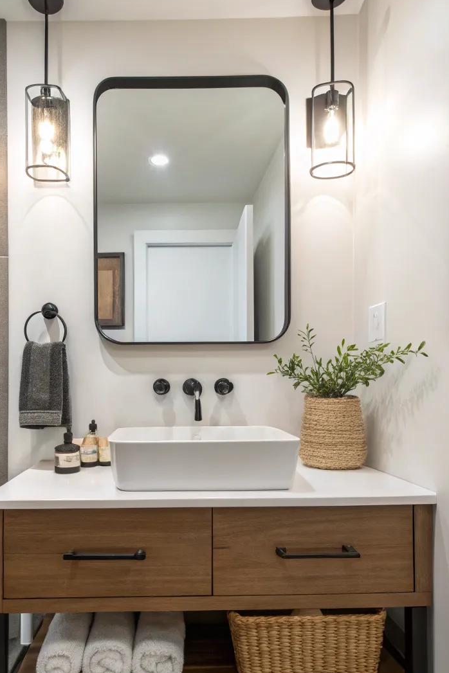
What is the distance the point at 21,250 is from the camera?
1.70 m

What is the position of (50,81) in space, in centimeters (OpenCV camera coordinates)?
(-59, -85, 177)

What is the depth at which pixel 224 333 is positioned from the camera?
5.56ft

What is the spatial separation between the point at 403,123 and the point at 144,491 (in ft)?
3.94

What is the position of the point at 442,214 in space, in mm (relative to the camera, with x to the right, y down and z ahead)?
(504, -278, 1251)

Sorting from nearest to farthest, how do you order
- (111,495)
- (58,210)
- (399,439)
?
1. (111,495)
2. (399,439)
3. (58,210)

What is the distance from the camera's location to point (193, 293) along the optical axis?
5.53 feet

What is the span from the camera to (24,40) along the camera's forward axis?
177 cm

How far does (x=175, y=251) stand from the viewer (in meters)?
1.69

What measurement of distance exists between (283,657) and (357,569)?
0.27 metres

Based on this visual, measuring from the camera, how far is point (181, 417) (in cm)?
168

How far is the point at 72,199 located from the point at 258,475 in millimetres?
1136

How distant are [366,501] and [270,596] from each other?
0.31m

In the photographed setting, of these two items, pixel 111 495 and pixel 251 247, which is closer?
pixel 111 495

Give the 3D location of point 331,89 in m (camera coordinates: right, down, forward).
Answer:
(0.33, -0.76, 1.70)

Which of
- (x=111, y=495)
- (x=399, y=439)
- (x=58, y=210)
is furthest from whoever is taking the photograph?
(x=58, y=210)

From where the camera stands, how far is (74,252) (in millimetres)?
1709

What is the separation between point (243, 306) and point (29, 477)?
0.86 m

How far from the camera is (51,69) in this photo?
1770 mm

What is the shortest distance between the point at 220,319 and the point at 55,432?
68 cm

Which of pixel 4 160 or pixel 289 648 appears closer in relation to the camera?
pixel 289 648

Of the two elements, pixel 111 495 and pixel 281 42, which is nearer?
pixel 111 495

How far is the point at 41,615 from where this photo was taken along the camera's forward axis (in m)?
1.52
